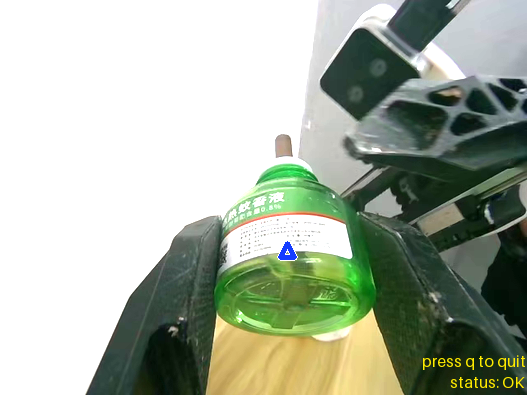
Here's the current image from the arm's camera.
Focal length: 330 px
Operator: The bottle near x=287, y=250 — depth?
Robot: Its depth is about 73 mm.
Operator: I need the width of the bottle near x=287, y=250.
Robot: I'd say 37 mm.
